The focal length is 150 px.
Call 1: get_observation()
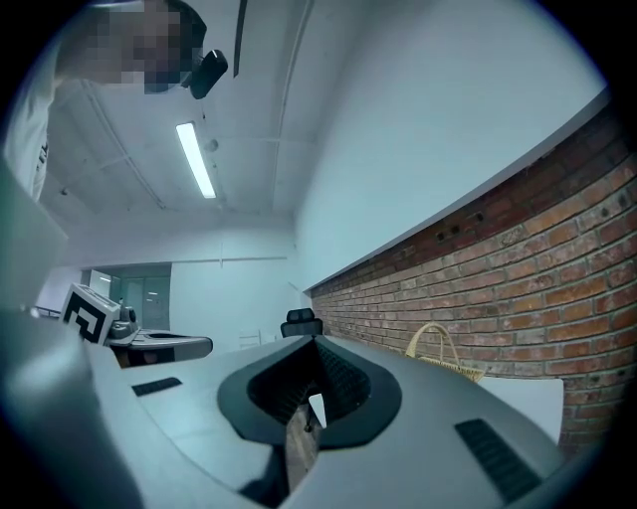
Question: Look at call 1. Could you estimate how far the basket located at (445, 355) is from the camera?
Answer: 0.51m

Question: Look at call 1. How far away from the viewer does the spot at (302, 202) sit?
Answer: 2.42m

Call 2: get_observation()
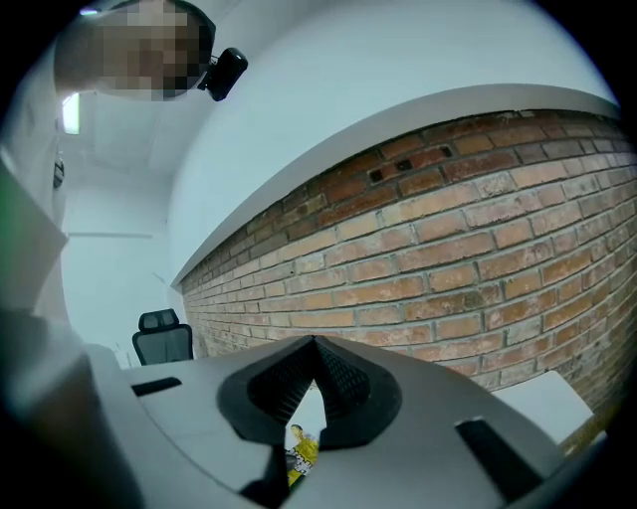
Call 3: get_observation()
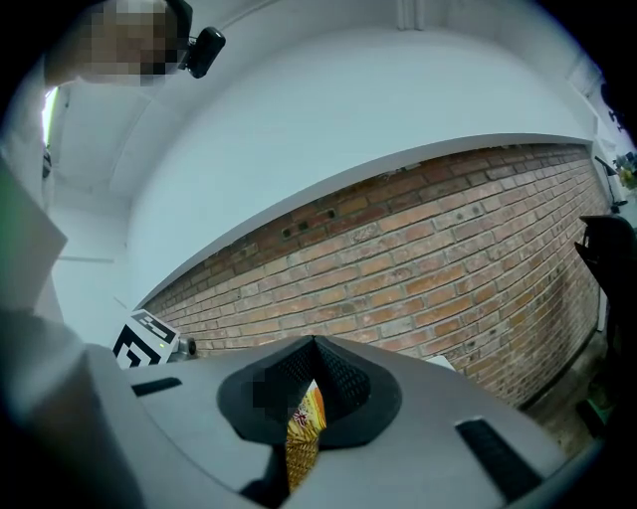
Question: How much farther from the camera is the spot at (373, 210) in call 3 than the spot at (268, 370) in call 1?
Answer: 0.44m

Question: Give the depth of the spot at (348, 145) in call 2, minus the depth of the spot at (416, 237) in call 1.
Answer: -0.41m

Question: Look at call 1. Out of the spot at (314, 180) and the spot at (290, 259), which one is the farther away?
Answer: the spot at (290, 259)

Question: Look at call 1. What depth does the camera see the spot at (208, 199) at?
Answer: 2.46m

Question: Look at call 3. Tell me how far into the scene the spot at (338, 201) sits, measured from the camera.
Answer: 0.55m

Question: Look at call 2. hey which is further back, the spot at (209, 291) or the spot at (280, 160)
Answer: the spot at (209, 291)

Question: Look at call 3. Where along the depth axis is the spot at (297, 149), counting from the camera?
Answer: 0.45m

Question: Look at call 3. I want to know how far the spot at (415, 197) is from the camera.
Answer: 0.46m

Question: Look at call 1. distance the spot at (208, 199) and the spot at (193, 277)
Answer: 1.52m

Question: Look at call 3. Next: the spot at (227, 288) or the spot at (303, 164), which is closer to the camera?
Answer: the spot at (303, 164)

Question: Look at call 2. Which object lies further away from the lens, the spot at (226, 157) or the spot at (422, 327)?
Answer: the spot at (226, 157)

